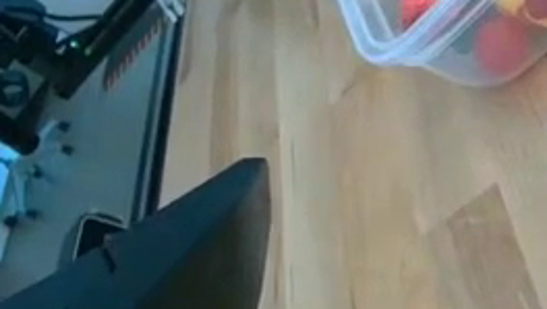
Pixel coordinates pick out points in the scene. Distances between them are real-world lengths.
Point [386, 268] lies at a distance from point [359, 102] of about 11.1 cm.
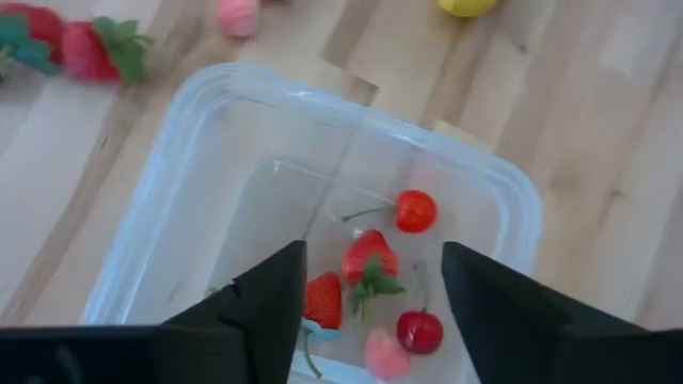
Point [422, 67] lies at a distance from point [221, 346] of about 22.0 cm.
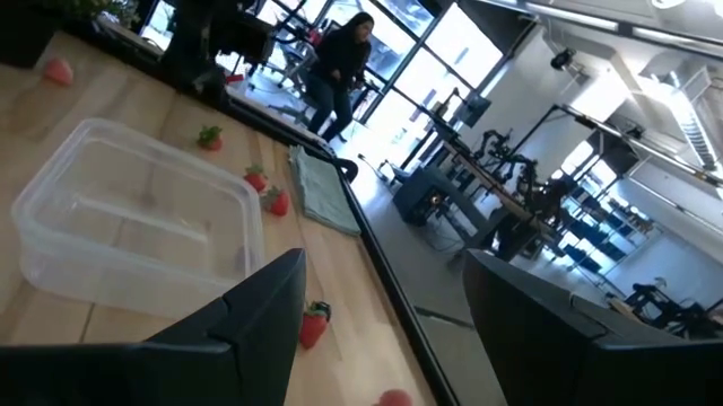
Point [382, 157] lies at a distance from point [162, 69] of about 369.9 cm.
